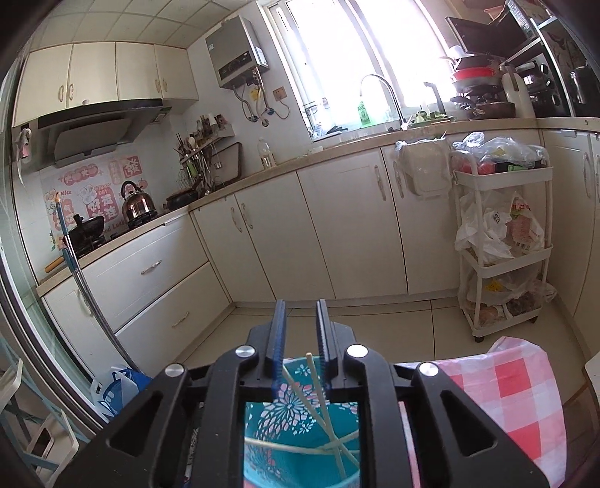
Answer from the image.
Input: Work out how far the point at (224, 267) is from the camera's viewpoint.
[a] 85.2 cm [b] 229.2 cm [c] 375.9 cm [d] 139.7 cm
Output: d
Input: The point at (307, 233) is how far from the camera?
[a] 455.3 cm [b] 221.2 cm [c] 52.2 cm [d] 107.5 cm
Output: d
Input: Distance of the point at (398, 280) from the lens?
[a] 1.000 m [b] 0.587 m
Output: a
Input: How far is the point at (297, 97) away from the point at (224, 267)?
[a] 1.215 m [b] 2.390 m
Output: a
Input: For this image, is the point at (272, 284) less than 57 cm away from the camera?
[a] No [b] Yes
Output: a
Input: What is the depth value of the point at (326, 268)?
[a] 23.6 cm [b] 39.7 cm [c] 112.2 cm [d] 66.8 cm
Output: c
